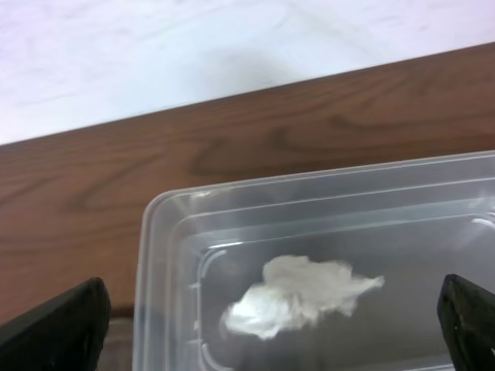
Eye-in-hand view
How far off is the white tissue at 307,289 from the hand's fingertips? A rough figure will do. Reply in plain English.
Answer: About 163mm.
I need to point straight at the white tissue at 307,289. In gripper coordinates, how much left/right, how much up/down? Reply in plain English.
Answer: The gripper should go 29mm to the right and 103mm down.
